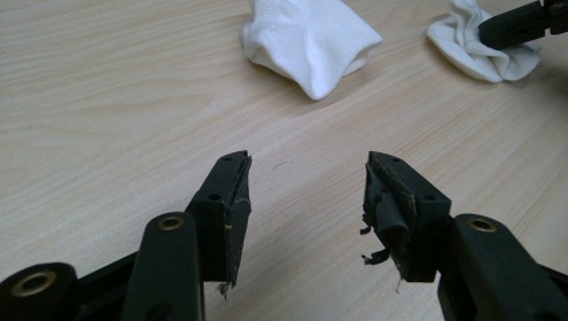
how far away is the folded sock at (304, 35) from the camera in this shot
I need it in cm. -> 19.0 cm.
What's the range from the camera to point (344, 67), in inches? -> 7.2 in.
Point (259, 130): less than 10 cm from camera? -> No.
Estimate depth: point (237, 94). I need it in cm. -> 17.8 cm.
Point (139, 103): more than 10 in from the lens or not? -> No.
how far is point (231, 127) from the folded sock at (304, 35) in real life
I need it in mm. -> 82 mm.
